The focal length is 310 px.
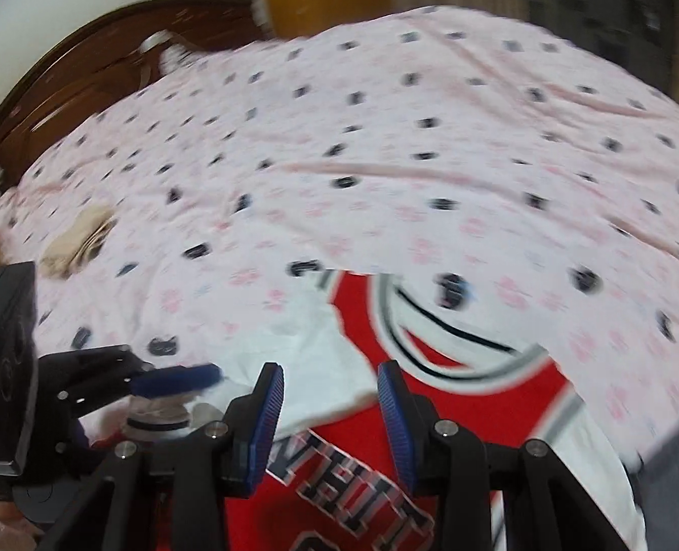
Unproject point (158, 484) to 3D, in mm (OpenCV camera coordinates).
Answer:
(-48, 55, 58)

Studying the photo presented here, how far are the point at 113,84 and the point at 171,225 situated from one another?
44.15 inches

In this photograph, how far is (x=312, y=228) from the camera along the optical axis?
287 millimetres

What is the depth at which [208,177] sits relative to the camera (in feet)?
1.269

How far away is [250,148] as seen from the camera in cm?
42.3

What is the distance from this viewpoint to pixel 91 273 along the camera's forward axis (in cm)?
28.2

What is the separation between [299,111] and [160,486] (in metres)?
0.589

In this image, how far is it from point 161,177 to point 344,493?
0.475m

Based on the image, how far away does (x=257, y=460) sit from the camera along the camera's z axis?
2.82 inches

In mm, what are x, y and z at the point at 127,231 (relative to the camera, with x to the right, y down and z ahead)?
(-269, -59, 328)

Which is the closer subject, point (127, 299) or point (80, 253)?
point (127, 299)

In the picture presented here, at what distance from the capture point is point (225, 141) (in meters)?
0.463

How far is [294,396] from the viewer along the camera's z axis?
179 millimetres

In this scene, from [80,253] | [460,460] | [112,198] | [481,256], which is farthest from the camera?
[112,198]

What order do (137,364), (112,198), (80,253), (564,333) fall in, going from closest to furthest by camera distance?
(137,364) < (564,333) < (80,253) < (112,198)

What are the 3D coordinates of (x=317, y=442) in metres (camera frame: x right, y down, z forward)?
(-0.012, 0.096, 0.160)

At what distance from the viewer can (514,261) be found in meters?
0.243

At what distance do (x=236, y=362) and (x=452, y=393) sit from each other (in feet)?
0.461

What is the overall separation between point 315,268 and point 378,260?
51mm

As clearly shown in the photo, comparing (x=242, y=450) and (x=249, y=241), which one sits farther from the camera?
(x=249, y=241)

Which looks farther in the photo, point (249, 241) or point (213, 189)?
point (213, 189)

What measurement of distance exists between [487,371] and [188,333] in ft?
0.715

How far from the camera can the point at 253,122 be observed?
50.5cm
